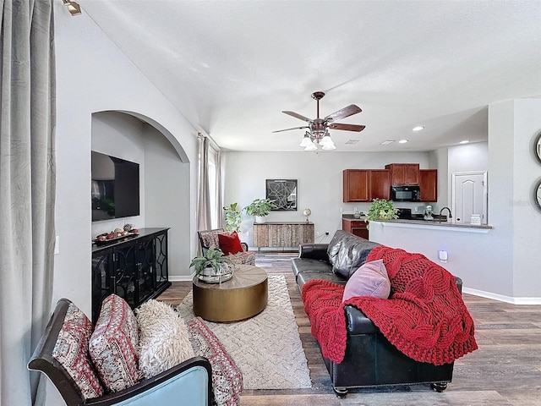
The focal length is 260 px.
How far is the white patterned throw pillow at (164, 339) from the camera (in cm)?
129.3
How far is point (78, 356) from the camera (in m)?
1.03
